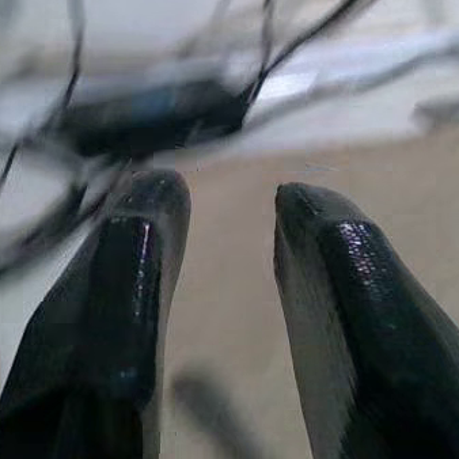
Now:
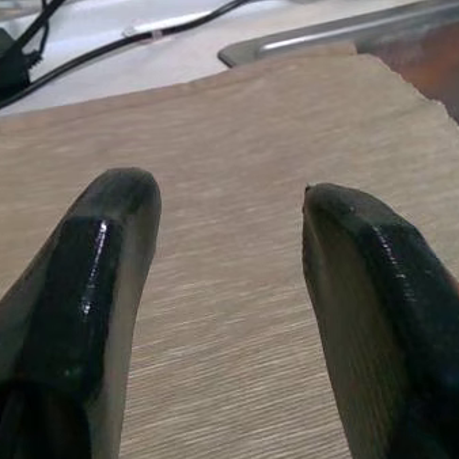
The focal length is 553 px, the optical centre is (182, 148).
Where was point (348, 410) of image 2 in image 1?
on the gripper
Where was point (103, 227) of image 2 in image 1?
on the gripper
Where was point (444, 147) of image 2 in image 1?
out of view
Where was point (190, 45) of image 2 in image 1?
[384, 98]
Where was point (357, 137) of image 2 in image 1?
out of view
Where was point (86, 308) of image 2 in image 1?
on the gripper
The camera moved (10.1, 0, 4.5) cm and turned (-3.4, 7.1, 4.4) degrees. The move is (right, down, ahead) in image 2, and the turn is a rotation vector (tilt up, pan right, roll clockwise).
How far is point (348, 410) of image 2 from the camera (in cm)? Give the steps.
Match in image 1: it moves with the camera, so can't triangulate
Depth by eye ≈ 8.1 cm
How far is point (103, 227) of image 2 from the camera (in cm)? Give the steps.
Match in image 1: it moves with the camera, so can't triangulate
Depth by eye ≈ 7.4 cm
